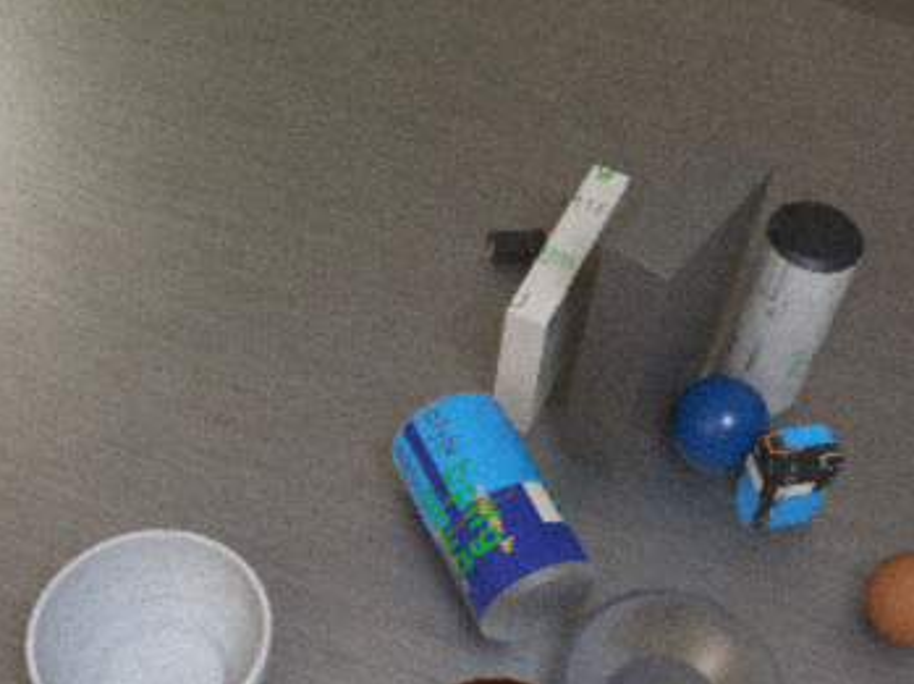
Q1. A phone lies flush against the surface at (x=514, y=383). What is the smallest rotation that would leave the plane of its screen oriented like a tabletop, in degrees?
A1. 90

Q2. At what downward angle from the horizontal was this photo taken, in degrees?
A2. 50

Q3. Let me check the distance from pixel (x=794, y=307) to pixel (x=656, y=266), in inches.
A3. 4.9

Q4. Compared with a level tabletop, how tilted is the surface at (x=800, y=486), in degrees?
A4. 90

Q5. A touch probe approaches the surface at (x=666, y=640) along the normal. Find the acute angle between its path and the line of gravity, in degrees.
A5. 47

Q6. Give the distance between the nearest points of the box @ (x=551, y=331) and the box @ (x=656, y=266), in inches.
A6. 0.8

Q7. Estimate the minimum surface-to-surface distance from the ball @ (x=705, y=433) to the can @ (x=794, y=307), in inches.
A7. 0.3

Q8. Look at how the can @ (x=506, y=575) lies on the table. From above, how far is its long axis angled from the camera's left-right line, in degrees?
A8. 66

